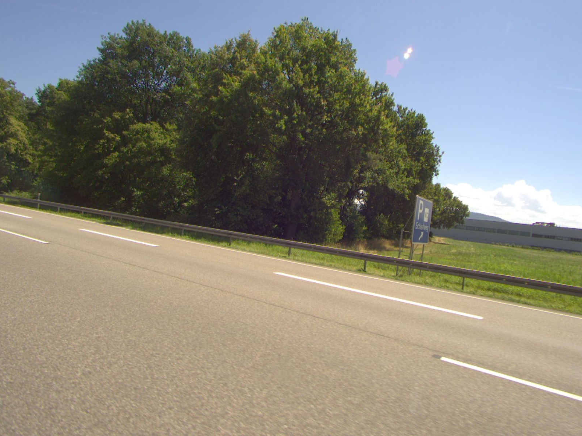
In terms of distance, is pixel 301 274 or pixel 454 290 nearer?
pixel 301 274

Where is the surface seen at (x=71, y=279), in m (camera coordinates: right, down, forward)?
(-4.04, 1.11, 6.90)

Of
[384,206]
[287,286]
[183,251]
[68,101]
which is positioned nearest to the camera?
[287,286]

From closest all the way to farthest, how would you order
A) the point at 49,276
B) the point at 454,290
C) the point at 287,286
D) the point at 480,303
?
the point at 49,276 → the point at 287,286 → the point at 480,303 → the point at 454,290

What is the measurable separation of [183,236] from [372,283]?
45.7 ft

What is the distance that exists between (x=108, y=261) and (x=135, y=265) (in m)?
0.74

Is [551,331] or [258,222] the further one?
[258,222]

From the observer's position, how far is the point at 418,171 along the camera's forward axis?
154 feet

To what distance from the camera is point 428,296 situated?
33.6 ft

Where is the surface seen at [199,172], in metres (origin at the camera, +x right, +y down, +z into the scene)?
(-7.71, -3.67, 31.06)

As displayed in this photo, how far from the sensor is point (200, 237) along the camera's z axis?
76.9 ft

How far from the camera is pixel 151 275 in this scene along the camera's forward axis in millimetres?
8258

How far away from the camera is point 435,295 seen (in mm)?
10643

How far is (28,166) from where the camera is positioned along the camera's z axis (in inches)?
2321

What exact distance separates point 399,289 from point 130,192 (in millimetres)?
35557

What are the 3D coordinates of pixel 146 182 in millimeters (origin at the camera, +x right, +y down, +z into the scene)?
(-13797, -3268, 35577)

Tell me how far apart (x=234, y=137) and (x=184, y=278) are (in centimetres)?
1874

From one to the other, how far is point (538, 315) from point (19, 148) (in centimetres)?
6942

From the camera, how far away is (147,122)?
40.8 m

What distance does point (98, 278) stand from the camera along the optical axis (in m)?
7.24

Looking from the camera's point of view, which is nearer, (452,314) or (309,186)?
(452,314)

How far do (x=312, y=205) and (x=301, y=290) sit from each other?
69.8 ft

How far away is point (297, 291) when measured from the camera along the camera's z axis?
27.7 feet
